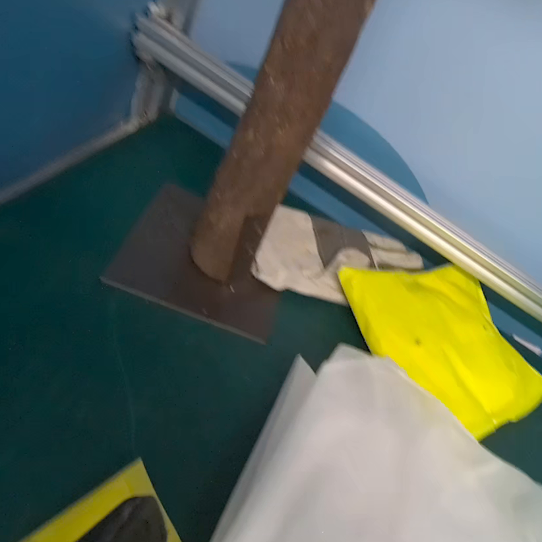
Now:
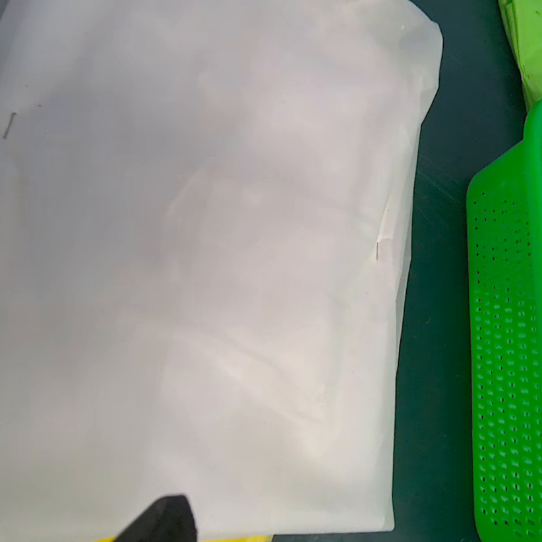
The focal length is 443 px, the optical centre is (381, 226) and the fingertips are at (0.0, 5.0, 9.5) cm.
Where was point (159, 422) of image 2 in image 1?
out of view
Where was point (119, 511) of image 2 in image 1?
out of view
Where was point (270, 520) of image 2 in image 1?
out of view
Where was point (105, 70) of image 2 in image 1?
[298, 538]
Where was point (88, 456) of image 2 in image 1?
out of view
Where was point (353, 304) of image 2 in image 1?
out of view
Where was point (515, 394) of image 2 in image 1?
out of view
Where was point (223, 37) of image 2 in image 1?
[378, 508]
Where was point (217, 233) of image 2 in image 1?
out of view
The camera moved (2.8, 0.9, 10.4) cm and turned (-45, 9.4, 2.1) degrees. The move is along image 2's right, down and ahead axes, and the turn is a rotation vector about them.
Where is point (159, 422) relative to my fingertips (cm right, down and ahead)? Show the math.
Same point in image 1: out of view, so can't triangulate
Depth ≈ 18.4 cm
Right of the camera ≈ -9.2 cm
Down from the camera ≈ 7.6 cm
From the fingertips = (right, down, depth) - fingertips = (-9.2, 7.6, 18.4) - (0.0, 5.0, 9.5) = (-9.2, 2.6, 8.9) cm
If I closed now, would that point be between the fingertips? no
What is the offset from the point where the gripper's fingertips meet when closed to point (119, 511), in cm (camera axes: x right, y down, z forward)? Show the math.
Same point in image 1: out of view, so can't triangulate
Depth ≈ 16.9 cm
Right of the camera ≈ -10.0 cm
Down from the camera ≈ 10.2 cm
From the fingertips = (right, down, depth) - fingertips = (-10.0, 10.2, 16.9) - (0.0, 5.0, 9.5) = (-10.0, 5.2, 7.4) cm
If I closed now, would that point be between the fingertips? no
